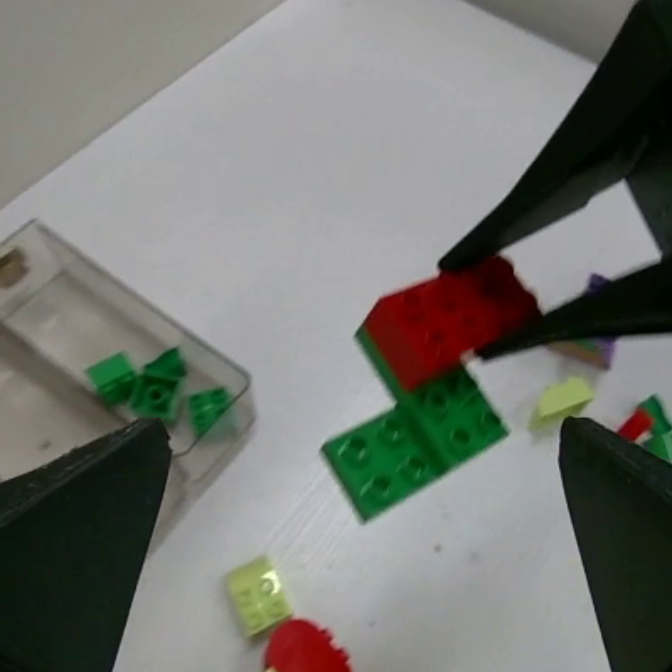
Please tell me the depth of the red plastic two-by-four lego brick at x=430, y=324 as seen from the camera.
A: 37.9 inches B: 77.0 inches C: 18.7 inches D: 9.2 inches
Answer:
D
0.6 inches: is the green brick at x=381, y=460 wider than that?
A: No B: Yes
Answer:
B
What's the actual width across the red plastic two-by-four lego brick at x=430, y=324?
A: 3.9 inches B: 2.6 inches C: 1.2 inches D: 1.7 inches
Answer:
C
